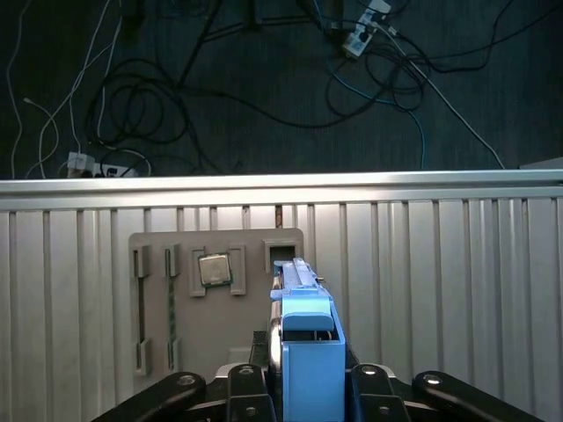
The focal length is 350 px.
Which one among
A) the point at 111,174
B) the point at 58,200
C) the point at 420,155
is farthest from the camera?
the point at 420,155

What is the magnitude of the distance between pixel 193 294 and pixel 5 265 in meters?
0.230

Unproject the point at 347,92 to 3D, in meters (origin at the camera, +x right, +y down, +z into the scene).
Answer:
(0.253, -0.468, 1.323)

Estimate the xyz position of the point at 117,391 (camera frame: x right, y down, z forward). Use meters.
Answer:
(-0.197, 0.212, 0.413)

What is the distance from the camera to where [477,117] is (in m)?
1.349

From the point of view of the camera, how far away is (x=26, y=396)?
0.409 metres

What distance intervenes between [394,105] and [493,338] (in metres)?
1.077

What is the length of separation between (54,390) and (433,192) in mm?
522

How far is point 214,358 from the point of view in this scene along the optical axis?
41.1 centimetres

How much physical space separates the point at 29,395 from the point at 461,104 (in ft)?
4.978

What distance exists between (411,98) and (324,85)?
13.50 inches

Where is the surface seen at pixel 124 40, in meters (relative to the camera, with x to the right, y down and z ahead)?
(-0.583, -0.648, 1.278)

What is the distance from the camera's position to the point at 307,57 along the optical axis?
1313mm

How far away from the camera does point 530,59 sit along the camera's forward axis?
1.358 m

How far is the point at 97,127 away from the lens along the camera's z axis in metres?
1.265

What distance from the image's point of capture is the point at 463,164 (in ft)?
4.412

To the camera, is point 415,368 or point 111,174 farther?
point 111,174

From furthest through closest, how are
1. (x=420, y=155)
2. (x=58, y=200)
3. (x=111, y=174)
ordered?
(x=420, y=155)
(x=111, y=174)
(x=58, y=200)

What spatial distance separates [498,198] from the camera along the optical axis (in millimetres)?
447

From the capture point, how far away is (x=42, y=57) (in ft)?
4.175

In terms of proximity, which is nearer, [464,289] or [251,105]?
[464,289]

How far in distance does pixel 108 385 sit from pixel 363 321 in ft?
1.047

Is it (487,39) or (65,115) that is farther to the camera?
(487,39)
